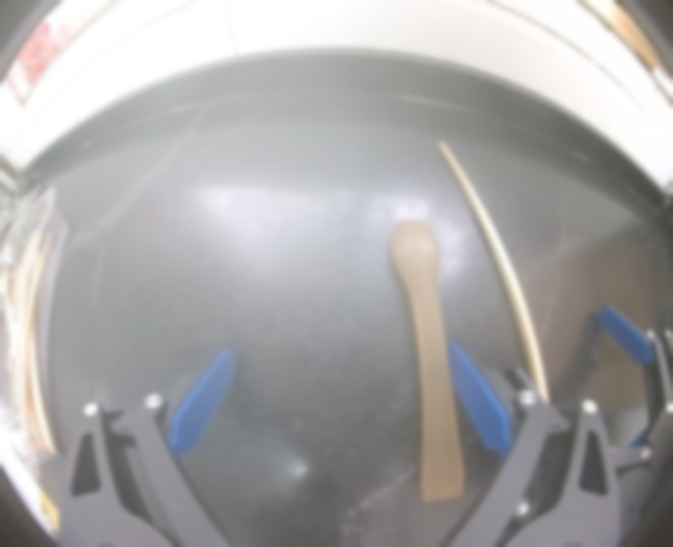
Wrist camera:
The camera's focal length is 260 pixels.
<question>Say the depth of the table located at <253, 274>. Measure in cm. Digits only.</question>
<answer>12.7</answer>
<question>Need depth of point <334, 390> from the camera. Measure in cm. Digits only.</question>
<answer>10.6</answer>
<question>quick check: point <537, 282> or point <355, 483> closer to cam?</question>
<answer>point <355, 483></answer>
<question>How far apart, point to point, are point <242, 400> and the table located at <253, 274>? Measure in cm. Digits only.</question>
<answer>6.2</answer>
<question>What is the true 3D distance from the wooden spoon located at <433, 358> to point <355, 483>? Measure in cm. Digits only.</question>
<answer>6.8</answer>
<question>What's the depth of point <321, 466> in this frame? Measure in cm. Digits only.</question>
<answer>9.2</answer>
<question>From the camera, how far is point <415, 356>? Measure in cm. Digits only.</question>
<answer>11.0</answer>
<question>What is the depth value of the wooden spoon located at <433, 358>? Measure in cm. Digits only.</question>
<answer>10.1</answer>
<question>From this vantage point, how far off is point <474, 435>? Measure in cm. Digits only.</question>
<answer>9.3</answer>
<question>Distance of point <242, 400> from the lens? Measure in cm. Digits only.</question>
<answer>10.4</answer>
